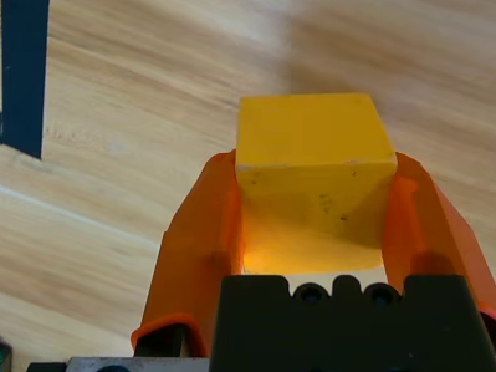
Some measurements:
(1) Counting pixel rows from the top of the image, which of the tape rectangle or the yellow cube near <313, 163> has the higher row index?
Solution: The yellow cube
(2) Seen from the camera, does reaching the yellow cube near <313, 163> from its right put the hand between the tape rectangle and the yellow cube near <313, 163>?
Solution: No
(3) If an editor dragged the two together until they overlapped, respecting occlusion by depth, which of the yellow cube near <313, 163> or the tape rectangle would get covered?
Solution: The tape rectangle
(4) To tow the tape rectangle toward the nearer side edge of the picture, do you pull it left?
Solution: Yes
